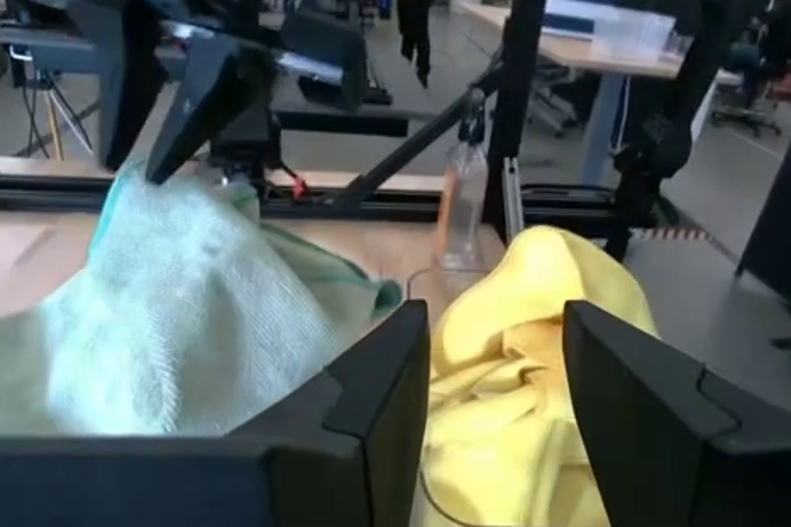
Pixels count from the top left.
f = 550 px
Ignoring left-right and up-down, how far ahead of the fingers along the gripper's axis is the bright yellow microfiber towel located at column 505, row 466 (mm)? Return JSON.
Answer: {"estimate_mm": 157}
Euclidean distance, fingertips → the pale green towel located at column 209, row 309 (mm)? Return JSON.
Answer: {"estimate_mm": 185}
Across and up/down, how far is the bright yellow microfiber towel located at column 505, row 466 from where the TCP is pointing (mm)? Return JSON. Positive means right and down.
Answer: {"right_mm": 23, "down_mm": 186}
